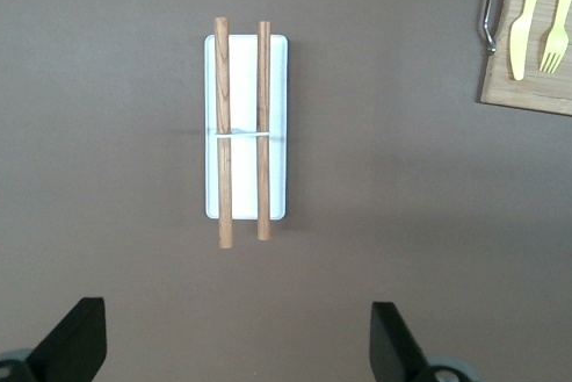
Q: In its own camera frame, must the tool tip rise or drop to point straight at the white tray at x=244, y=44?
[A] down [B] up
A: B
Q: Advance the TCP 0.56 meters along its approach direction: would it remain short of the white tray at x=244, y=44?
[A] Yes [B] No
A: B
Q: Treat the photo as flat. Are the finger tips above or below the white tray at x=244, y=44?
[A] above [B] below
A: B
